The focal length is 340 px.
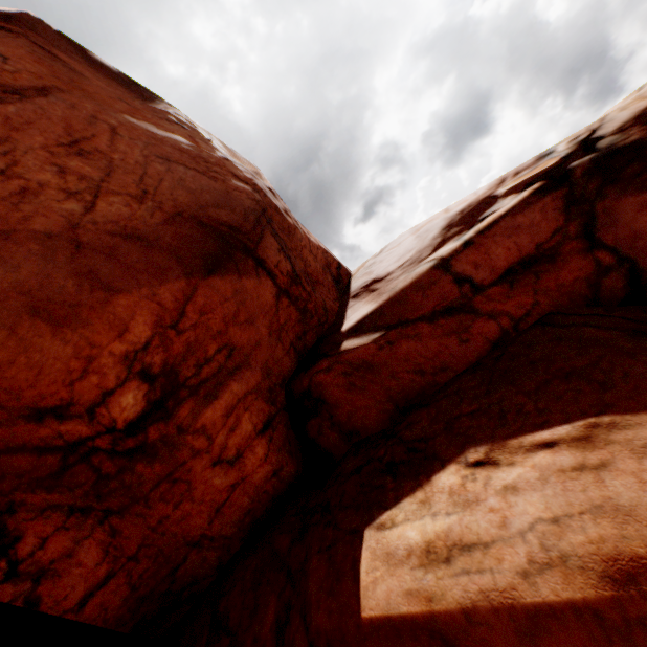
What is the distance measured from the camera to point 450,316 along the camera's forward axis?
6614 mm

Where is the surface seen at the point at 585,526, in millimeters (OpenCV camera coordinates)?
(2615, 2021, 3383)

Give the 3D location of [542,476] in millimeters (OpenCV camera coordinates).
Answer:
(2547, 1782, 3932)

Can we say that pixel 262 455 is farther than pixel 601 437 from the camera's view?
Yes

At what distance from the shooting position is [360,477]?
5.29m

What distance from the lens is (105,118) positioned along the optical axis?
6316mm

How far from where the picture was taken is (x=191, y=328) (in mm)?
5222

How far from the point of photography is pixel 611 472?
3653 mm

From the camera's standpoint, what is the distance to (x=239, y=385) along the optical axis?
5.76 metres

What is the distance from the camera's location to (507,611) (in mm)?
3156

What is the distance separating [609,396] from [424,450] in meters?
2.49

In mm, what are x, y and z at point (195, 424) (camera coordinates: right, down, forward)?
(-2008, 1578, 5229)

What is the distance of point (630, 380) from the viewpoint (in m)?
4.41

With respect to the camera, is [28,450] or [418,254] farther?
[418,254]

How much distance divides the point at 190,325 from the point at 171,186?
2791 mm

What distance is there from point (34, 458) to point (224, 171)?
6.18m

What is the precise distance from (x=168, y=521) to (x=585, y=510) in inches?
225

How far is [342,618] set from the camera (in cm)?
369

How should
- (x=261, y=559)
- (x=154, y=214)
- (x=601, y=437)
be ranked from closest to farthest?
(x=601, y=437) → (x=261, y=559) → (x=154, y=214)

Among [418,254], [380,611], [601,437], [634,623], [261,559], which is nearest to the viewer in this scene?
[634,623]

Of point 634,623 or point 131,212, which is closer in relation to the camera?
point 634,623

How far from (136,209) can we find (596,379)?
24.4 ft

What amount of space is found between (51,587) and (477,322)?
7.96 meters
